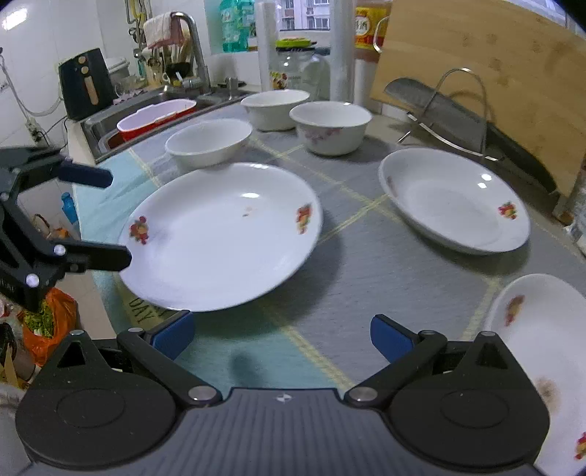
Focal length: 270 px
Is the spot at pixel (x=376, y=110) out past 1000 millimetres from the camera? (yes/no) No.
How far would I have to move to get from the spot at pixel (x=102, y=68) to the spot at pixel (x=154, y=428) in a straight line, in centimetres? 131.6
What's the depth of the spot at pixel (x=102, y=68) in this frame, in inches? 30.1
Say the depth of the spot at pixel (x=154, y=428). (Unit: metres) 0.041
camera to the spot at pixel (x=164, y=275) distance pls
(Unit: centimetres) 21.1
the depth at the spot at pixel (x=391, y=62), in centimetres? 33.0
